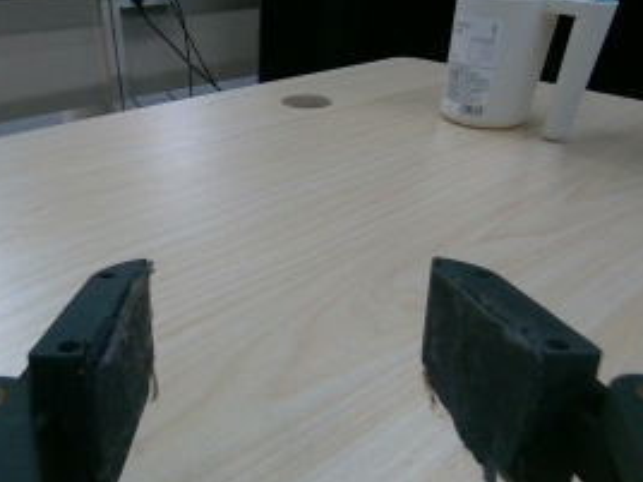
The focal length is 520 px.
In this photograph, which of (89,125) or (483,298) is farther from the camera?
(89,125)

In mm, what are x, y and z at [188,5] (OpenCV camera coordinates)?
(-393, -691, 1510)

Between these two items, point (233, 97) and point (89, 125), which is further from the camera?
point (233, 97)

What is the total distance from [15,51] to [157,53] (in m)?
0.410

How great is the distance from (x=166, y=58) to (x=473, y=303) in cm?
162.3

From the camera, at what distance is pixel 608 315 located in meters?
0.237

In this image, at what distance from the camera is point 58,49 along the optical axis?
1.292 metres

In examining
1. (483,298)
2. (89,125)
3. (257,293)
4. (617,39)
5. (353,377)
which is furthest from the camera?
(617,39)

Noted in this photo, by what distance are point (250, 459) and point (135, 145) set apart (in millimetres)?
285

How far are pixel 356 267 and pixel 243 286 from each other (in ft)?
0.183

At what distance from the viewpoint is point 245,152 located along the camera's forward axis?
1.229 ft

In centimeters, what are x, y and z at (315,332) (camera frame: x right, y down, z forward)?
(-0.3, 3.7, 21.1)

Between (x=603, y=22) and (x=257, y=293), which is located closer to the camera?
(x=257, y=293)

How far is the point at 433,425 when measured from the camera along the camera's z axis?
17.5cm

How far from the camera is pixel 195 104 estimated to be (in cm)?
47.7

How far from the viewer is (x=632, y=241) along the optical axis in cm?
29.6

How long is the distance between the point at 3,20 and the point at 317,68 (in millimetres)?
806

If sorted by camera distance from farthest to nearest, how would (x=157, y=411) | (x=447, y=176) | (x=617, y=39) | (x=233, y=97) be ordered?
1. (x=617, y=39)
2. (x=233, y=97)
3. (x=447, y=176)
4. (x=157, y=411)

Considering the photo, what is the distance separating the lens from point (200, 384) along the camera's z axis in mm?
180

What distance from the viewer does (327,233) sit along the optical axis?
0.281 meters

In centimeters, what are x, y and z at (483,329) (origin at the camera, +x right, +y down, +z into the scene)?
(2.5, 1.4, 8.4)

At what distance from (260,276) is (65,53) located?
1352 millimetres

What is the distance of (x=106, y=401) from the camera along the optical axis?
2.76 inches
